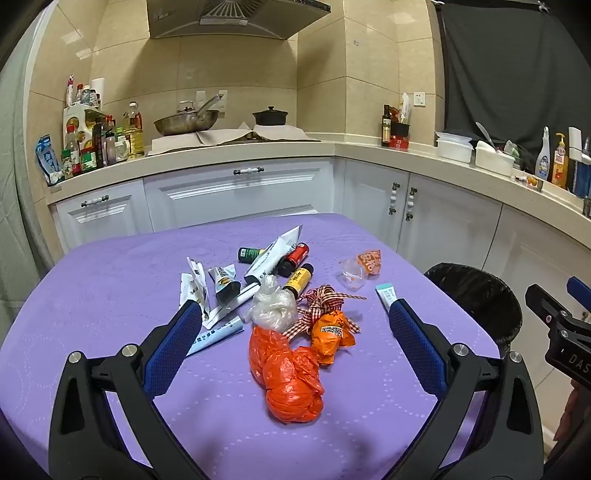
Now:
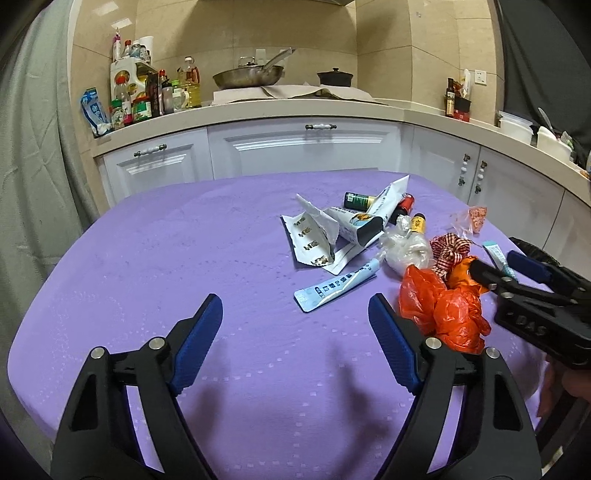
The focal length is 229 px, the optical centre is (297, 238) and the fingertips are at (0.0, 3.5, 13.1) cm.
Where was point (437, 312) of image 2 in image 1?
[265, 370]
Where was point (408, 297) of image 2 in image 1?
[254, 353]
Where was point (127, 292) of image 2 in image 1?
[69, 337]
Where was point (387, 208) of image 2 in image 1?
[267, 264]
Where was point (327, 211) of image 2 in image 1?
[211, 271]
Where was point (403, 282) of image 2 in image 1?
[251, 339]
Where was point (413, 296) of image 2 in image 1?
[256, 352]
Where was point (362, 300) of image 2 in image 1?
[224, 352]
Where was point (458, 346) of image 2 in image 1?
[275, 402]
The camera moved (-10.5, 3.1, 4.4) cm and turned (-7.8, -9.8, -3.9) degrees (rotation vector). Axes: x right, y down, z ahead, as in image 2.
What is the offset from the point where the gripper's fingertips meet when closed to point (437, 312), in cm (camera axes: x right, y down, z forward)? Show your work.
In image 1: (265, 370)
Lens distortion: too large to triangulate
Depth ≈ 13.7 cm
Right of the camera ≈ 10.2 cm
Down from the camera ≈ 5.4 cm
From the fingertips = (right, down, depth) − fingertips = (10.2, 5.4, 13.7) − (0.0, 3.5, 13.1) = (10.2, 1.9, 0.6) cm
Is that point where the fingertips would close? no
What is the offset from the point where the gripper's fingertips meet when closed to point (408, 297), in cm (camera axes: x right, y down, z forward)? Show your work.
In image 1: (254, 353)
Lens distortion: too large to triangulate
Depth ≈ 16.6 cm
Right of the camera ≈ 9.1 cm
Down from the camera ≈ 4.8 cm
From the fingertips = (right, down, depth) − fingertips = (9.1, 4.8, 16.6) − (0.0, 3.5, 13.1) = (9.1, 1.3, 3.5) cm
Is that point where the fingertips would close? no
